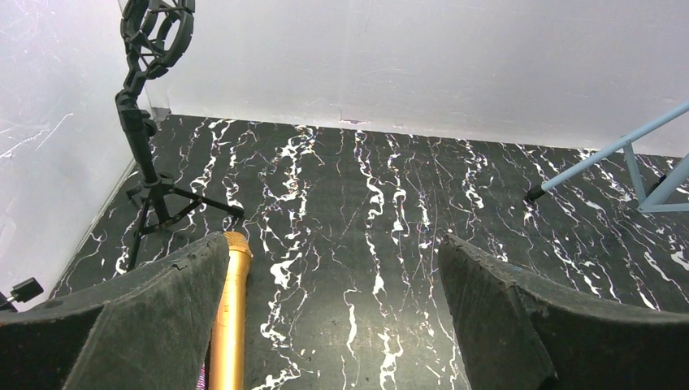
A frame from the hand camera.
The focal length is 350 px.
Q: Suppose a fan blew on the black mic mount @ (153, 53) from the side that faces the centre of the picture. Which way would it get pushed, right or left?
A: left
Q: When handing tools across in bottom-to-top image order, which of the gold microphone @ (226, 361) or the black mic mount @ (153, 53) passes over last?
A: the black mic mount
